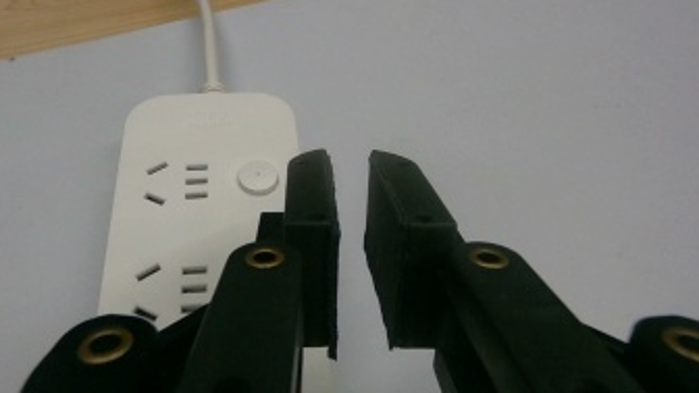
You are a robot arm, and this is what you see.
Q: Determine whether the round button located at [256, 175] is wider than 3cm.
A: no
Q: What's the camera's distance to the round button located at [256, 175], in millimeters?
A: 163mm
